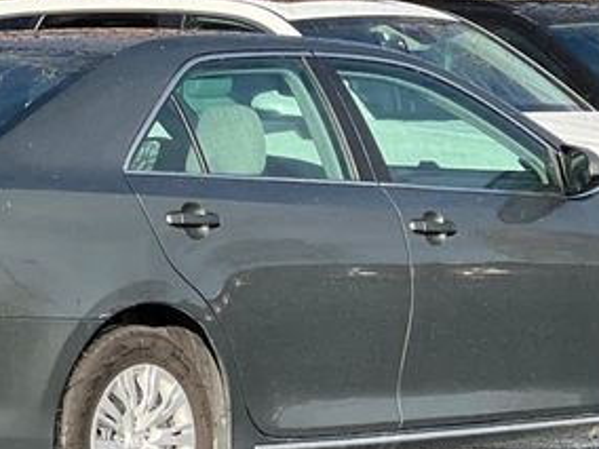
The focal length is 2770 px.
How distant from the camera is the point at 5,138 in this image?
816 cm

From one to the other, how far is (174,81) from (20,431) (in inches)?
55.0

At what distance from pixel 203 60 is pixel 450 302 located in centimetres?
114

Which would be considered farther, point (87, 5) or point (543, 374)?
point (87, 5)

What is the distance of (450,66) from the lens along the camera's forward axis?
13.7 meters

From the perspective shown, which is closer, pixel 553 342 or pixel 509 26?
pixel 553 342

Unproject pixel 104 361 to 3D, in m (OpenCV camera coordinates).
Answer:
(-0.57, 0.40, 8.12)

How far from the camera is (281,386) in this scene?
28.3 feet

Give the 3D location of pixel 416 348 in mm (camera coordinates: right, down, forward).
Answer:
(379, 404, 9018)

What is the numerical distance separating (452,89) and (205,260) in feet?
5.08

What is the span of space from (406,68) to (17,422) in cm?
227

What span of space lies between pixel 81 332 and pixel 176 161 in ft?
2.69

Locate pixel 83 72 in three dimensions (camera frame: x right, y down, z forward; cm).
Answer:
(-67, -47, 855)

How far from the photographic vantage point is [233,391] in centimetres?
849

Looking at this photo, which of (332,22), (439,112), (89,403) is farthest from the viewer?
(332,22)

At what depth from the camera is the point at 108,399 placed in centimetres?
815

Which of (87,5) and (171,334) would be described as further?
(87,5)

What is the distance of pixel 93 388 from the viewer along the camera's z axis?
808 centimetres

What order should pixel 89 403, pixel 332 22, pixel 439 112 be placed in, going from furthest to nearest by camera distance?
pixel 332 22 > pixel 439 112 > pixel 89 403

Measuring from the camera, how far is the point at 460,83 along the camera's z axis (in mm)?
9645

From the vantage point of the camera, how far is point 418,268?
9.03 m

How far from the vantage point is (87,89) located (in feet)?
27.8

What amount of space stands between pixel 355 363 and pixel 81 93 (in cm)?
126
